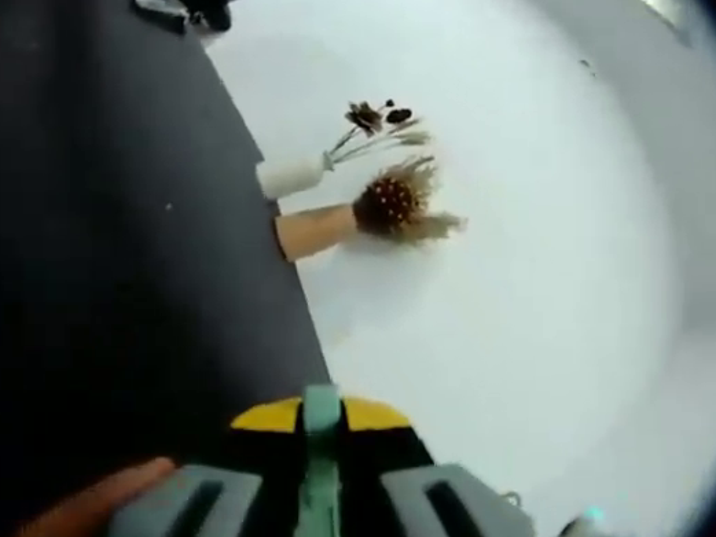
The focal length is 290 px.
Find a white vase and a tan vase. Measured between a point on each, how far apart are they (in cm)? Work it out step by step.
White vase: pixel (279, 176), depth ≈ 48.4 cm
Tan vase: pixel (311, 231), depth ≈ 48.8 cm
Gap across the image ≈ 11.2 cm
Depth gap = 48.8 - 48.4 = 0.4 cm
Straight-line distance = √(gap across the image² + depth gap²) = √(11.2² + 0.4²) = 11.2 cm
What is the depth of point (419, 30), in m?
0.708
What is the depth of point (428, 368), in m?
0.578
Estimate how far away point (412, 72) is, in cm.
68.1
